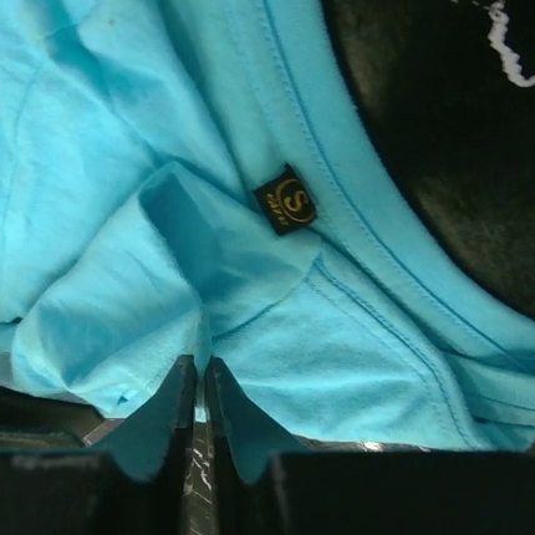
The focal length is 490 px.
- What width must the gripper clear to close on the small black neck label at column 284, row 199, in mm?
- Maybe 14 mm.
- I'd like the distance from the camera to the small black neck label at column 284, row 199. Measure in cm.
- Looks like 13.6 cm.
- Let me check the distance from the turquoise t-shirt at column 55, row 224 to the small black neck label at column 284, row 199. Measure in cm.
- Roughly 10.0 cm in a straight line.
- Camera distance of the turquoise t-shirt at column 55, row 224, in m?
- That's 0.193 m.
